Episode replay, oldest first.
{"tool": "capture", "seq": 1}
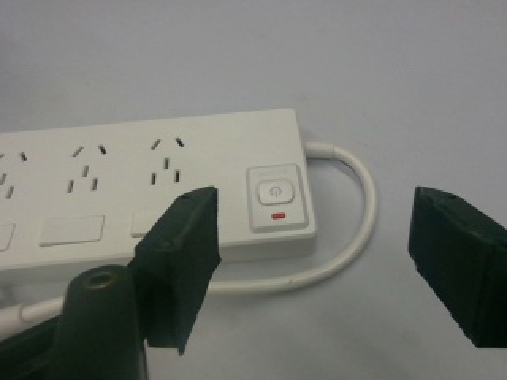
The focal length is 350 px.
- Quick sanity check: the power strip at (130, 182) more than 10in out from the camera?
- No
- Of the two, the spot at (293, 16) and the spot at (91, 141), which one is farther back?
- The spot at (293, 16)
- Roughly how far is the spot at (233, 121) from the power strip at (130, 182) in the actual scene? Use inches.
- 2.7in
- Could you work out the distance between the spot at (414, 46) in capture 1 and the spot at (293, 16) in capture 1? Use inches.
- 4.2in
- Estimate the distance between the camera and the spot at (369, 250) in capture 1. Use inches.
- 7.3in
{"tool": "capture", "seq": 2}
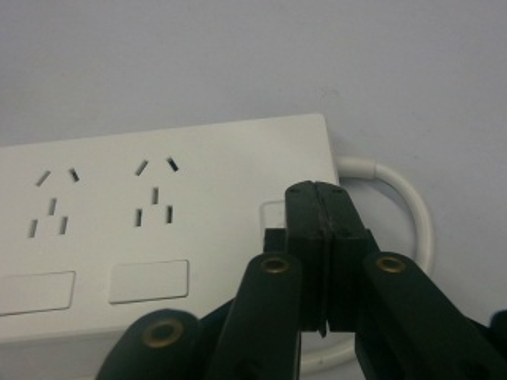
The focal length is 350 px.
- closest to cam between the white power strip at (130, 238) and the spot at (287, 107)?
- The white power strip at (130, 238)
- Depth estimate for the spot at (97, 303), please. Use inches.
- 5.2in
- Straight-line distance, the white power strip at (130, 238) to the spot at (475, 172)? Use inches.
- 6.4in
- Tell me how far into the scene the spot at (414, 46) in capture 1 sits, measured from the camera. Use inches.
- 10.7in
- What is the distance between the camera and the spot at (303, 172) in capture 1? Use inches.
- 7.3in
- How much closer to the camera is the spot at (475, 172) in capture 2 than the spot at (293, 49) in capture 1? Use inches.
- 4.6in
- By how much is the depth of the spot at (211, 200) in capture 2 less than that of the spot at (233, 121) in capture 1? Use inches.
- 2.5in
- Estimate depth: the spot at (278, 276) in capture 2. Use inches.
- 2.7in
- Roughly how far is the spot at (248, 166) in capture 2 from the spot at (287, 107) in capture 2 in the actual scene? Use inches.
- 2.4in
